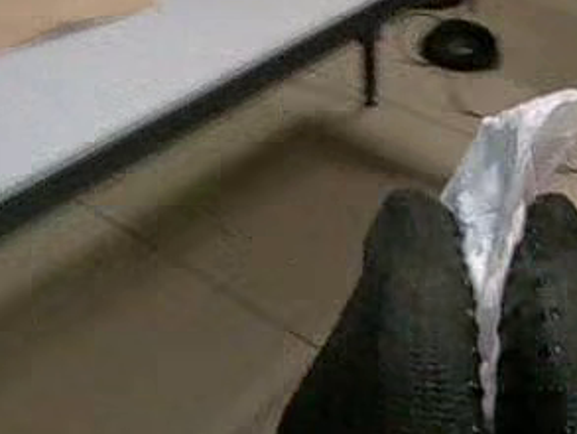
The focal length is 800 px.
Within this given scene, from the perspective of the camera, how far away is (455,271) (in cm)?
7.5

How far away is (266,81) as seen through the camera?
311 millimetres

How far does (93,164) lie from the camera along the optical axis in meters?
0.271

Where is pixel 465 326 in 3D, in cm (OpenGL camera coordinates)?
(1.6, -1.0, -7.0)

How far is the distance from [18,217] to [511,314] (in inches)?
8.46

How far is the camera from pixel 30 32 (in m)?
0.331

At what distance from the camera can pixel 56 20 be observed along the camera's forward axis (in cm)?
33.7

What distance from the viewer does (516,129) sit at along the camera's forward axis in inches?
3.55

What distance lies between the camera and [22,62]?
0.317m

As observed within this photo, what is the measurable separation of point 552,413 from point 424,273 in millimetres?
17

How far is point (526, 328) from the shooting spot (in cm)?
6.8

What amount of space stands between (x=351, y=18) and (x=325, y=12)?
0.011m

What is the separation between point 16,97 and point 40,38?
41 mm

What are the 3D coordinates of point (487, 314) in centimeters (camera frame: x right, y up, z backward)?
(1.9, -0.9, -7.6)

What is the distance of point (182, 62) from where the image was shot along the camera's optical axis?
310 millimetres

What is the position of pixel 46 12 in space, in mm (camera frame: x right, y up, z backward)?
(-99, 85, -342)
